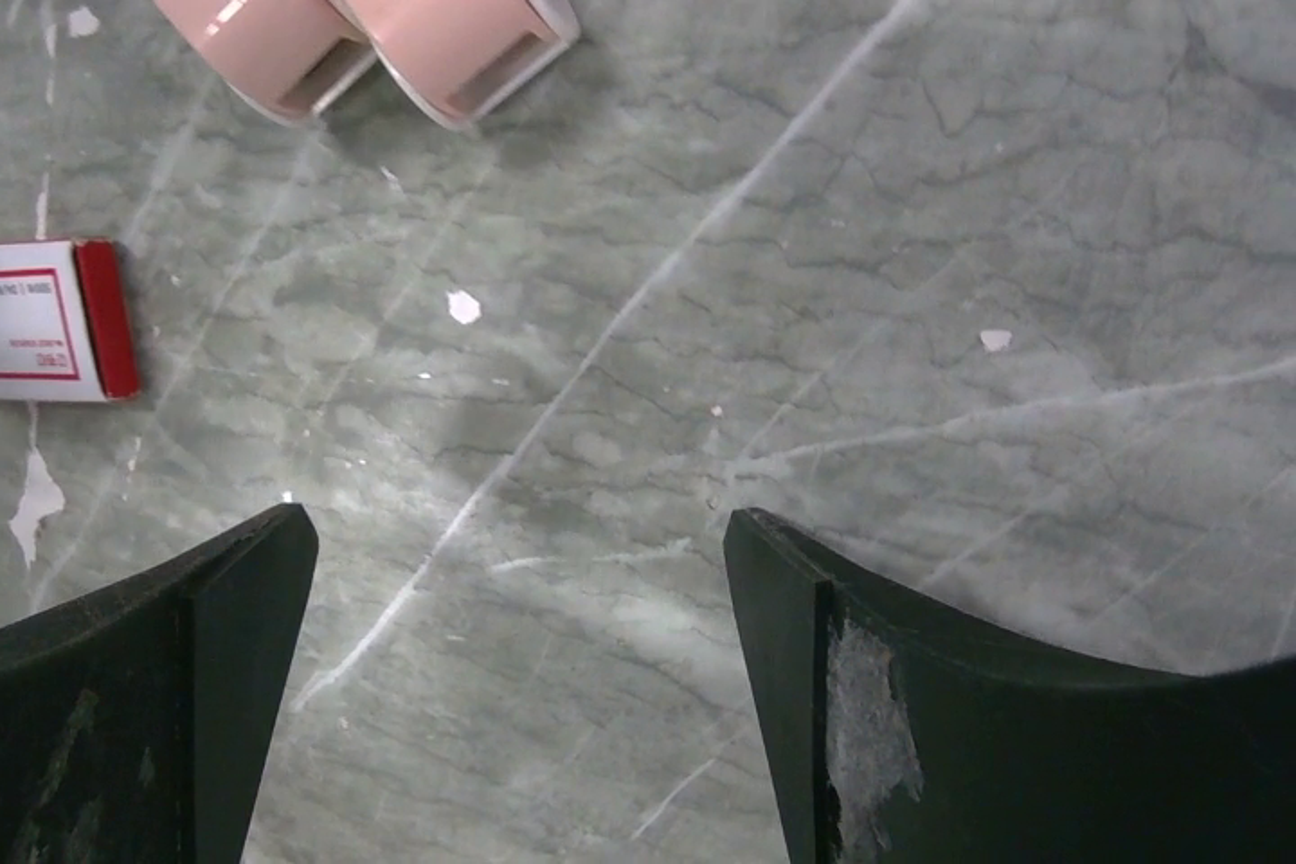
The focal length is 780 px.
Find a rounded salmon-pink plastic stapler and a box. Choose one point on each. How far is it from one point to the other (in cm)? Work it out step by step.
Rounded salmon-pink plastic stapler: pixel (281, 45), depth ~ 13.1 cm
Box: pixel (9, 306), depth ~ 18.9 cm
Gap in the image plane ~ 9.3 cm
Depth gap = 18.9 - 13.1 = 5.8 cm
Distance = sqrt(gap in the image plane**2 + depth gap**2) = sqrt(9.3**2 + 5.8**2) = 11.0 cm
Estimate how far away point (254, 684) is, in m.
0.121
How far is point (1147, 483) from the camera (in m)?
0.128
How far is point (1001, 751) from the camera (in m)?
0.060
